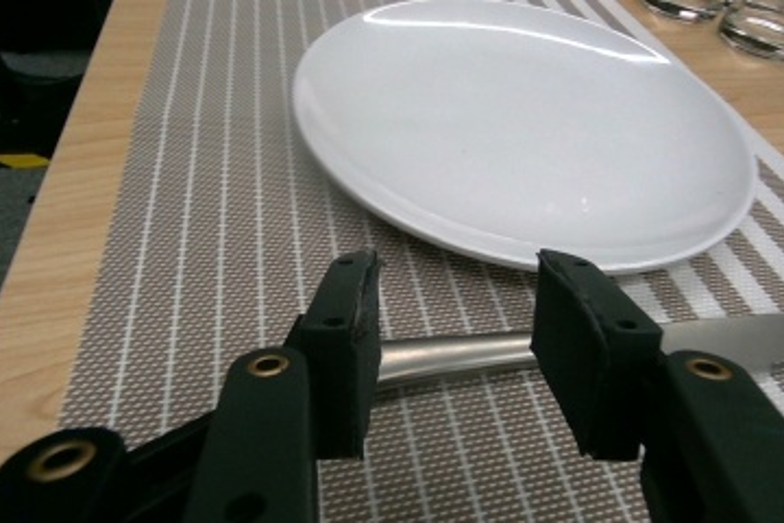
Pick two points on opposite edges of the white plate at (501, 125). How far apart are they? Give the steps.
Actual size ≈ 26.2 cm
Edges: (294, 79), (752, 194)
Size in pixels = √((752 − 294)² + (194 − 79)²) = 472 px
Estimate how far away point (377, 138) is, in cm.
27.3
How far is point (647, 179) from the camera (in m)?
0.293
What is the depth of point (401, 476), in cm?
16.6
